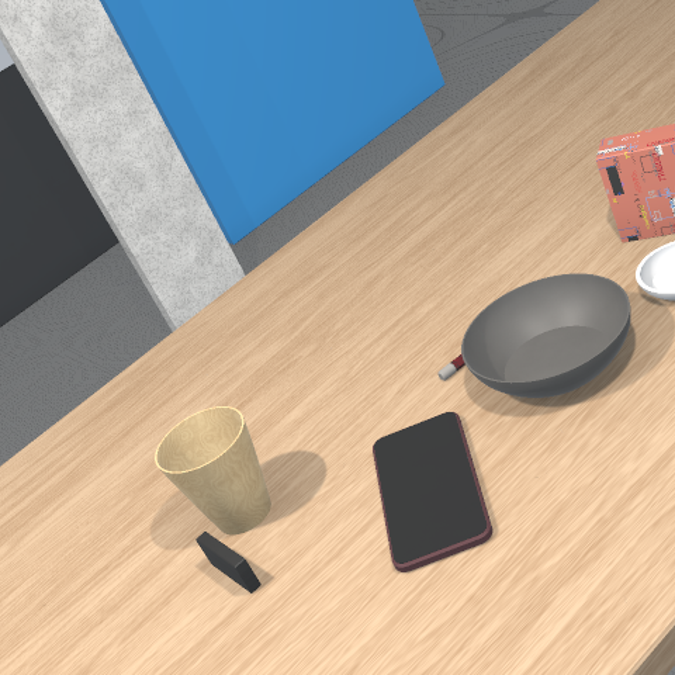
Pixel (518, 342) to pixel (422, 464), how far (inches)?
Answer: about 5.9 inches
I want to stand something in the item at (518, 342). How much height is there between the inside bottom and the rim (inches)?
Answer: about 1.4 inches
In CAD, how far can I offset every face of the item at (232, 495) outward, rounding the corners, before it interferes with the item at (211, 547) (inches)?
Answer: about 0.7 inches
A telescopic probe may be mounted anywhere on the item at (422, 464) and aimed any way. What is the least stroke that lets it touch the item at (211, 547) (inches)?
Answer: about 4.0 inches
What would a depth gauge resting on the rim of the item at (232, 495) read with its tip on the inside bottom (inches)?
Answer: about 3.1 inches
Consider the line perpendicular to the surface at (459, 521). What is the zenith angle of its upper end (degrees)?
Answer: about 0°
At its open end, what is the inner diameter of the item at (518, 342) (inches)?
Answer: about 5.3 inches
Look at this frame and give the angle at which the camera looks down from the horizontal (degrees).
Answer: about 30°
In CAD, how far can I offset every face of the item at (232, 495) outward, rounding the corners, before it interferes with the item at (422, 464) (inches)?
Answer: about 3.4 inches
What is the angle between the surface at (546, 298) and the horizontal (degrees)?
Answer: about 59°
